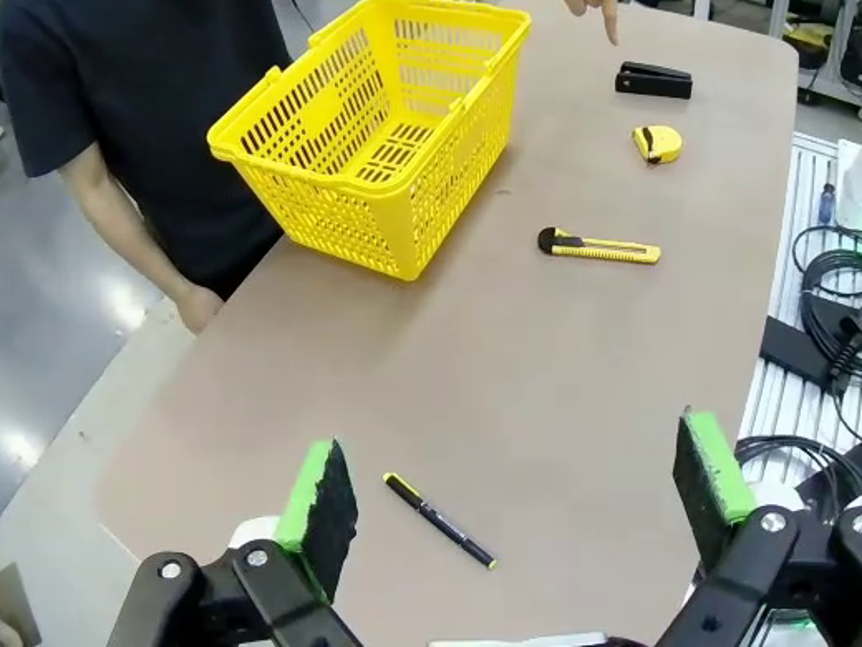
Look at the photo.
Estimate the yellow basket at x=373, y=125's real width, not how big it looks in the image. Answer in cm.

~28.3 cm.

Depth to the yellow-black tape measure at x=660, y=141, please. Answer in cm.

~78.1 cm.

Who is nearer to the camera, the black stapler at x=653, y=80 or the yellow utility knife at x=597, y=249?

The yellow utility knife.

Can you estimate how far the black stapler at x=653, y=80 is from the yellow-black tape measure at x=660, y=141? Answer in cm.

~14.6 cm.

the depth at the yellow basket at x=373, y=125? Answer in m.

~0.852 m.

